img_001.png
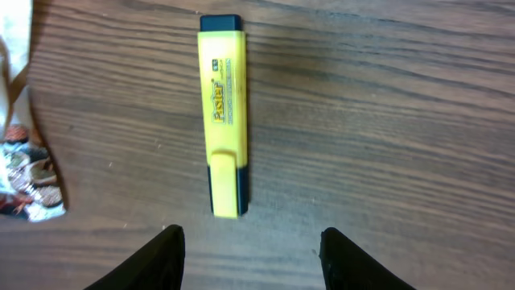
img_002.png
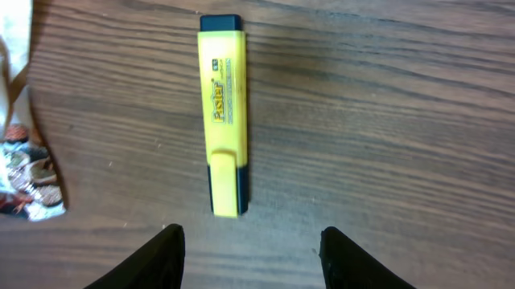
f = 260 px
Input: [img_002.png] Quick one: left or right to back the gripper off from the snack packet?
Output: right
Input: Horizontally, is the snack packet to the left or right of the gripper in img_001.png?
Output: left
